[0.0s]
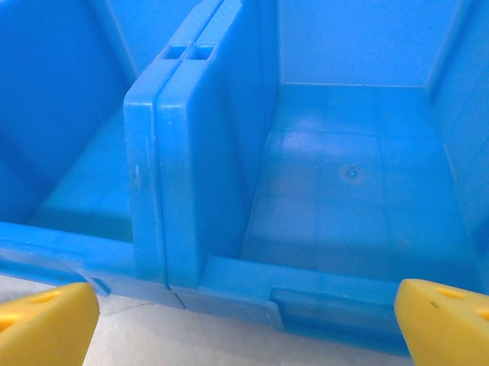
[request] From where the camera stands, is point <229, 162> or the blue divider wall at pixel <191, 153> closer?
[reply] The closer one is the blue divider wall at pixel <191, 153>.
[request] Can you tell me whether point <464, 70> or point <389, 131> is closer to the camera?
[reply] That would be point <464, 70>.
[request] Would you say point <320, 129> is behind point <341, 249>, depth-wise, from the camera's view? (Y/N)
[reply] Y.
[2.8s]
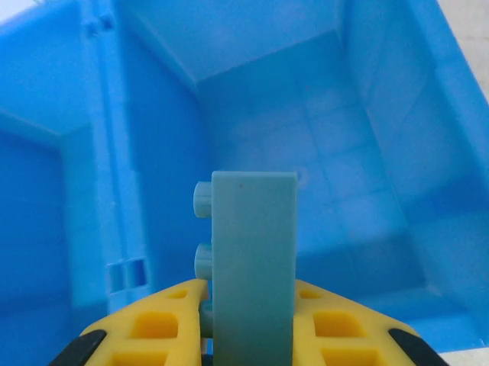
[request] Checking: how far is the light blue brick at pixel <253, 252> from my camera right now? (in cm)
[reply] Roughly 6.5 centimetres from the viewpoint.
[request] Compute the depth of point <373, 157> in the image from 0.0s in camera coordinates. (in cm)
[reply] Depth: 21.4 centimetres.
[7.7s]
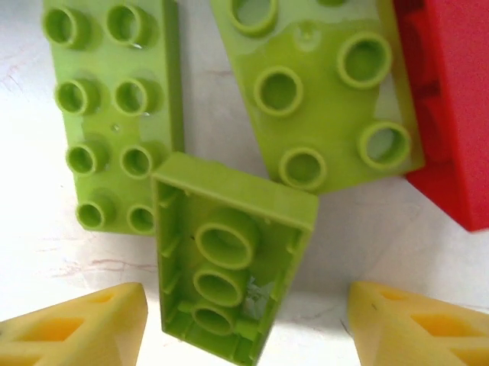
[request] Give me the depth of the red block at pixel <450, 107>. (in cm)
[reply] Roughly 4.6 centimetres.
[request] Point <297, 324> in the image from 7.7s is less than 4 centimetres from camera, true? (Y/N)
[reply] N.
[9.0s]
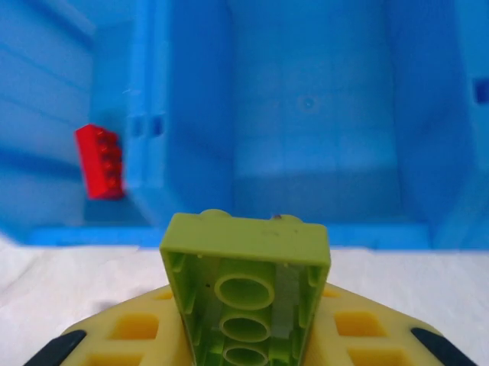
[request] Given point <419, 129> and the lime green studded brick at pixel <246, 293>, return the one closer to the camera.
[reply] The lime green studded brick at pixel <246, 293>, it seems.
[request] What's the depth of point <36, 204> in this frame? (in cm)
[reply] 24.1 centimetres.
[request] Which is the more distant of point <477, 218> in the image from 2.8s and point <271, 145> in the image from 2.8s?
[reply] Point <271, 145> in the image from 2.8s is the more distant one.
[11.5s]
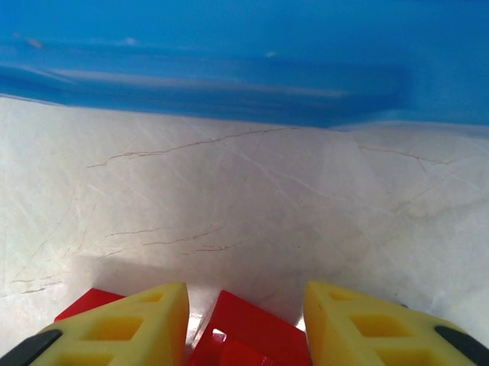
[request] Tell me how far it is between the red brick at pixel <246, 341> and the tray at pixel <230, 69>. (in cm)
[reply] Estimated: 7.3 centimetres.
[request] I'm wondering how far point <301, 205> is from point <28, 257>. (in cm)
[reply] I'd say 10.3 centimetres.
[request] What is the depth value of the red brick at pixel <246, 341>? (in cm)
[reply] Maybe 8.3 centimetres.
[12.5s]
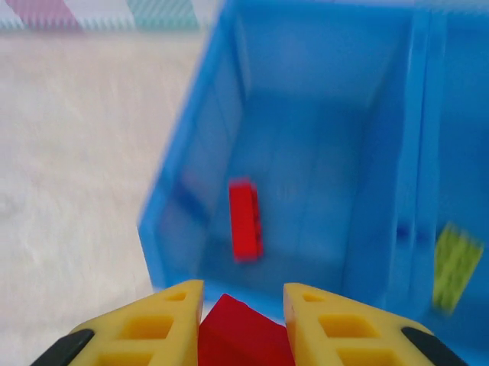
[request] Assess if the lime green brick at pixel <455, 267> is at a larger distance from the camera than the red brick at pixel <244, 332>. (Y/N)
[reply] Y.
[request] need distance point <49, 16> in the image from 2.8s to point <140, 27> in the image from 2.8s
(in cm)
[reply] Looks like 5.3 centimetres.
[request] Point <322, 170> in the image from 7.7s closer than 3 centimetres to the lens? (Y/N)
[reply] N.
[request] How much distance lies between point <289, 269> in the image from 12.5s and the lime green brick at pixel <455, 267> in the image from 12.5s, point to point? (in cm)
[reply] Close to 13.3 centimetres.
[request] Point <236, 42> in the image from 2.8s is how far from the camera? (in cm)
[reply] 23.3 centimetres, roughly.
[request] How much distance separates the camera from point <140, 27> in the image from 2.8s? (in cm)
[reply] Estimated at 18.8 centimetres.
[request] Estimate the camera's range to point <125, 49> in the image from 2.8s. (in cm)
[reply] Maybe 16.3 centimetres.
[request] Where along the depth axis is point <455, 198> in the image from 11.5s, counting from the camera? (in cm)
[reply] It's about 9.2 centimetres away.
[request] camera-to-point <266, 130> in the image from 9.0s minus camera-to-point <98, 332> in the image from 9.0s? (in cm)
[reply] About 18.7 centimetres.
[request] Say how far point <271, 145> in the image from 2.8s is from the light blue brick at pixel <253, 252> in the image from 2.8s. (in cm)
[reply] They're about 18.1 centimetres apart.
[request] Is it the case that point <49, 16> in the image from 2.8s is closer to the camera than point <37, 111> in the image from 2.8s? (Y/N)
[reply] Y.
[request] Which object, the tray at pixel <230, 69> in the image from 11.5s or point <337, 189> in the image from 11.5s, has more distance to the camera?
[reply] Point <337, 189> in the image from 11.5s, by depth.
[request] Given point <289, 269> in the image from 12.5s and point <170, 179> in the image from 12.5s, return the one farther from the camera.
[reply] I'd go with point <289, 269> in the image from 12.5s.
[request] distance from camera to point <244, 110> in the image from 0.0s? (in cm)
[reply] Maybe 15.8 centimetres.
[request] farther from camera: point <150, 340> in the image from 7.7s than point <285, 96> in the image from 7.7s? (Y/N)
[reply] Y.
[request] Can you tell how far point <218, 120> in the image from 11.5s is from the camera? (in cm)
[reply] Close to 9.7 centimetres.
